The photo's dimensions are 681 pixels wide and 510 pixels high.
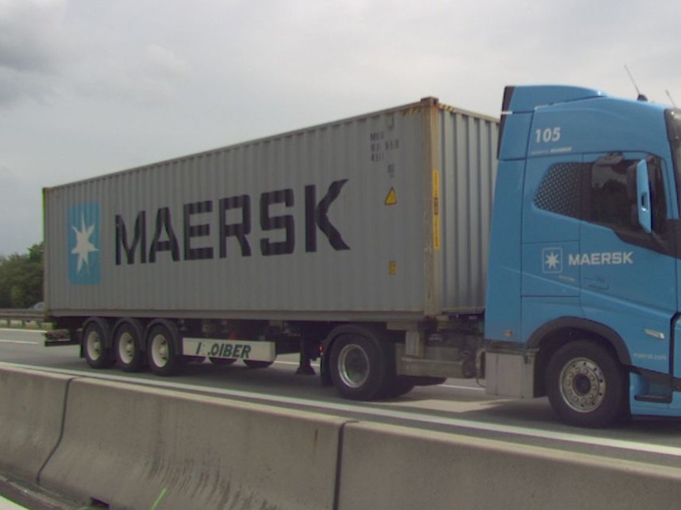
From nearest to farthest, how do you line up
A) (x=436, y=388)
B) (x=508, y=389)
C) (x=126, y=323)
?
(x=508, y=389) → (x=436, y=388) → (x=126, y=323)

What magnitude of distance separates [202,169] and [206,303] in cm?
228

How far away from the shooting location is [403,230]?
34.6ft

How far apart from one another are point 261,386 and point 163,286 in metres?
3.53

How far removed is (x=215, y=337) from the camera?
14.9 meters

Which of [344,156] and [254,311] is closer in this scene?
[344,156]

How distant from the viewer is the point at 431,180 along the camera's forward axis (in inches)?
403

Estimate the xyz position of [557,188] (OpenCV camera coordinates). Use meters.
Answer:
(2.73, -0.82, 9.65)

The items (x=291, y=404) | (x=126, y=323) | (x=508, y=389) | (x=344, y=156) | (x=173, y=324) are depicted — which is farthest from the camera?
(x=126, y=323)

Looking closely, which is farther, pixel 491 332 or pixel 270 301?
pixel 270 301

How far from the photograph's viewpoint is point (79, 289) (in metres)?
17.9

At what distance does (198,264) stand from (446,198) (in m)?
5.88

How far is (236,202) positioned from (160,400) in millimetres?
3488

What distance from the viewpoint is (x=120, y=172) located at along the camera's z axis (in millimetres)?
16451

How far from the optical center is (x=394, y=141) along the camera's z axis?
10674mm

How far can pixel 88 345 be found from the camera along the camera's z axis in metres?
17.4

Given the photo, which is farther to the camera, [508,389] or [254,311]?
[254,311]

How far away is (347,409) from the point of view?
1025 cm

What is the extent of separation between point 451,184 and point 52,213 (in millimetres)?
11811

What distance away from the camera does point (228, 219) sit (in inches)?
540

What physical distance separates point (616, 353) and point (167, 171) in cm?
911

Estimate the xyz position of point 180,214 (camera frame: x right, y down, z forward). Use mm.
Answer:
(-2851, -707, 14897)

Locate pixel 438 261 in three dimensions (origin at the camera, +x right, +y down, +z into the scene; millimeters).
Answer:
(1261, 80, 9996)
